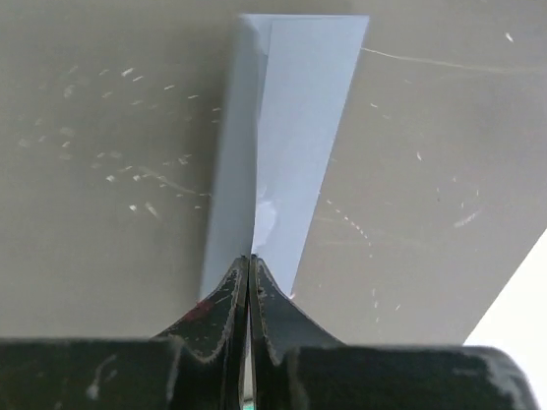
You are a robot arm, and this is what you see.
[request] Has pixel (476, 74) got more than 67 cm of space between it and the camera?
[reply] no
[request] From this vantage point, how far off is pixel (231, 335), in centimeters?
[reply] 7.9
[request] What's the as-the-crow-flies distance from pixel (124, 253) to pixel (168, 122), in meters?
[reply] 0.084
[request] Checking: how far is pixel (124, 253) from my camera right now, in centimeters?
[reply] 23.0
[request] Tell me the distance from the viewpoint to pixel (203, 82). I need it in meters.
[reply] 0.207
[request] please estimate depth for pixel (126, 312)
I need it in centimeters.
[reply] 25.1
